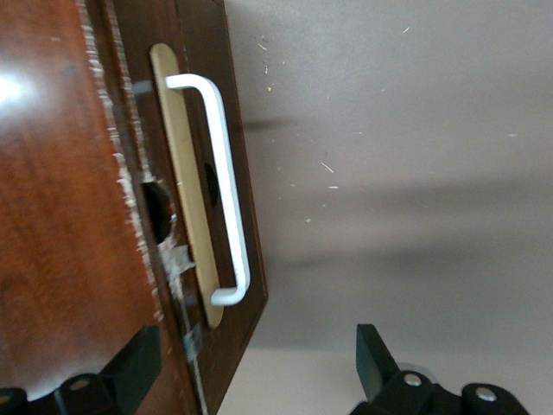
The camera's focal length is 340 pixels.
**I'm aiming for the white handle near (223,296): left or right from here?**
Left, I think.

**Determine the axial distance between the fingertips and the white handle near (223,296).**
Roughly 7.2 cm ahead of the tips.

